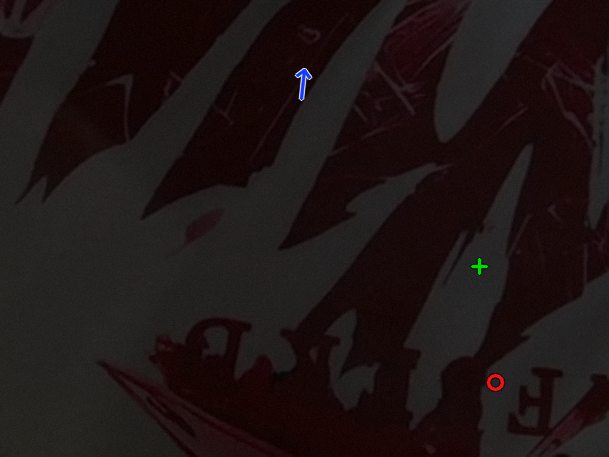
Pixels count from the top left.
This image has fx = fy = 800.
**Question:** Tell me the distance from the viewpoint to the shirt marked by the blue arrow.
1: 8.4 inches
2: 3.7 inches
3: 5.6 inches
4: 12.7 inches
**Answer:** 2

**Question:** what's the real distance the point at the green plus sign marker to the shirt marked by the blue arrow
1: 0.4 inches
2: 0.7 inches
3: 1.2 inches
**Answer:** 3

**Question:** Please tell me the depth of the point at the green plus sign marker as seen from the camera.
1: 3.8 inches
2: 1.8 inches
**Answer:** 1

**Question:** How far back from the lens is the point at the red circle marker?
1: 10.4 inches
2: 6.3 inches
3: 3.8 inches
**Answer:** 3

